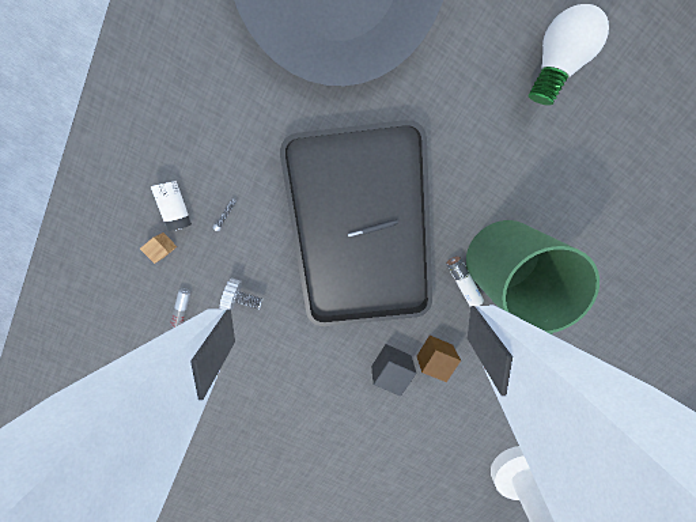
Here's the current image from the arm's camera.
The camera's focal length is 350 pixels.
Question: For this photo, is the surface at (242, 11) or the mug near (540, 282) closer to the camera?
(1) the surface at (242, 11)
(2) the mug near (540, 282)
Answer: 1

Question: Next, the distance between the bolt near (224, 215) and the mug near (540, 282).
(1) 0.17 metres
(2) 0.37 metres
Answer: 2

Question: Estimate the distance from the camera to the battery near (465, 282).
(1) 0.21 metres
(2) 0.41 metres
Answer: 2

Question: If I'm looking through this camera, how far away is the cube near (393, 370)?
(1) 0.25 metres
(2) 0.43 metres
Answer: 2

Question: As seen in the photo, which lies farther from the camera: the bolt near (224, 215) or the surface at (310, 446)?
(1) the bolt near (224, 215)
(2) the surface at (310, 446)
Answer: 2

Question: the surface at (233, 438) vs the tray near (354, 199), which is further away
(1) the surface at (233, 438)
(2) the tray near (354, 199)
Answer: 1

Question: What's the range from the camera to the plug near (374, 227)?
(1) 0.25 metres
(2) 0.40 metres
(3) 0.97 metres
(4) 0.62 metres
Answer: 2

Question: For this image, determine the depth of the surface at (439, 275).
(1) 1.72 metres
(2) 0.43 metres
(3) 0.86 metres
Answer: 2

